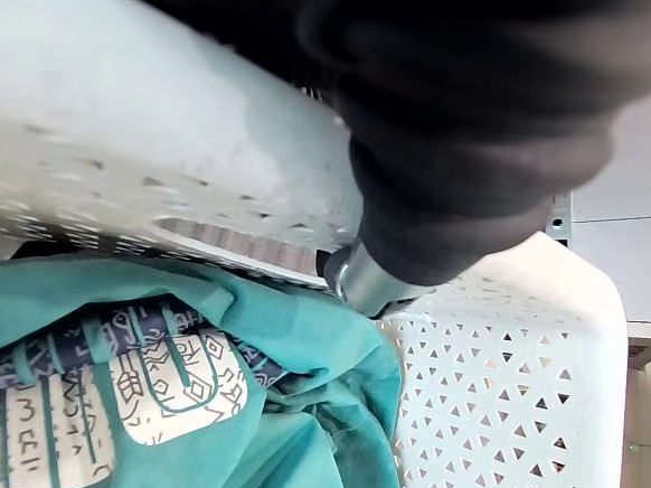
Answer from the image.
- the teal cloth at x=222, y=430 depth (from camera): 12 cm
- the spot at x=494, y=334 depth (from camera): 21 cm
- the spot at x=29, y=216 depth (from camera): 10 cm
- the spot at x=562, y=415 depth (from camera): 18 cm
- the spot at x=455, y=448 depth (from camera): 21 cm
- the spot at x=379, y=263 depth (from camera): 8 cm
